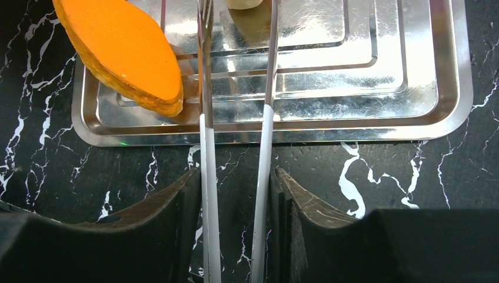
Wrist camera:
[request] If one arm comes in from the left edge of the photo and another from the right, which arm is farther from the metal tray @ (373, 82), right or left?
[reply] Left.
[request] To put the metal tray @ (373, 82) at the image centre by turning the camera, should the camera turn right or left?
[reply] Right.
